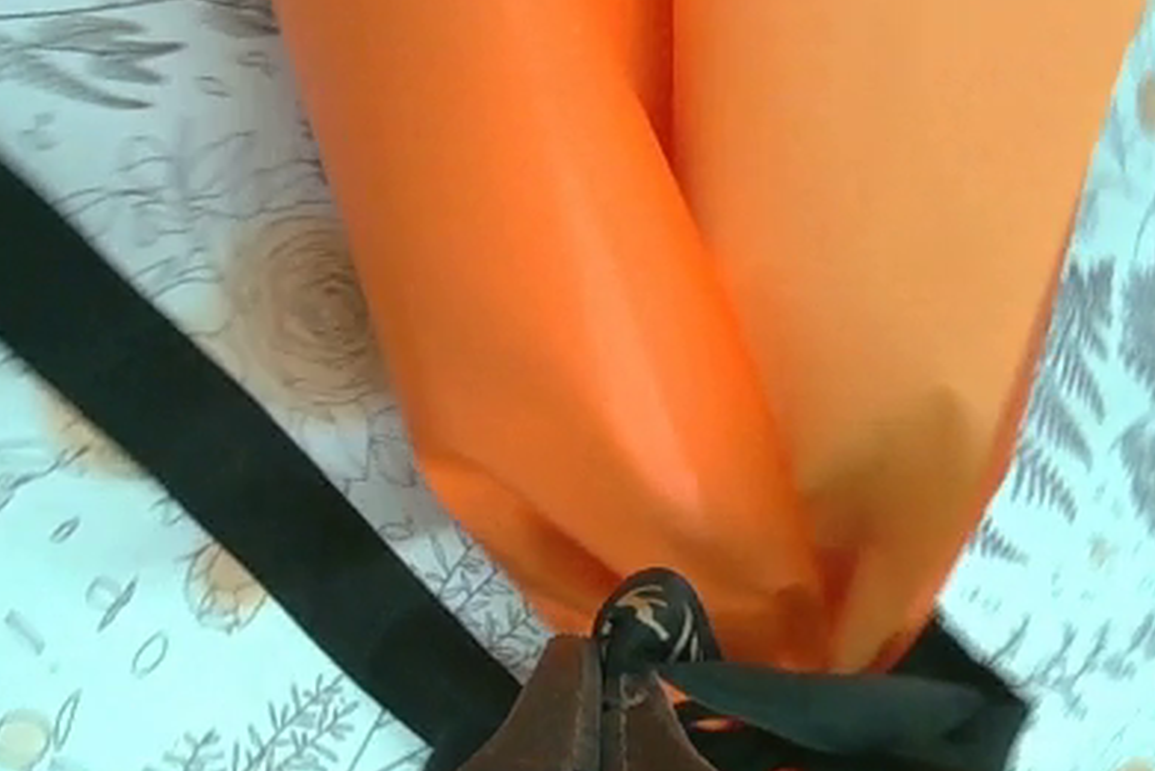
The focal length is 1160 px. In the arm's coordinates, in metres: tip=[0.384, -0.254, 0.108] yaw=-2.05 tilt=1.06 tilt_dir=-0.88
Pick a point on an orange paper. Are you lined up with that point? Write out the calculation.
Orange paper: at (704, 107)
Spot straight below the gripper: (318, 641)
Offset right in the image ~ 0.045 m
Offset up in the image ~ 0.098 m
Image right, in the arm's axes = (cos(yaw), sin(yaw)) = (cos(-2.05), sin(-2.05)) = (-0.461, -0.887)
Image up, in the arm's axes = (-sin(yaw), cos(yaw)) = (0.887, -0.461)
Move = offset right * image right + offset up * image up = 0.045 * (-0.461, -0.887) + 0.098 * (0.887, -0.461) = (0.066, -0.085) m
Goal = tip + move = (0.384, -0.254) + (0.066, -0.085) = (0.450, -0.339) m
Distance to move = sqrt(0.066**2 + (-0.085)**2) = 0.108 m
Lined up (within 0.02 m)? 0.108 >= 0.02, so no
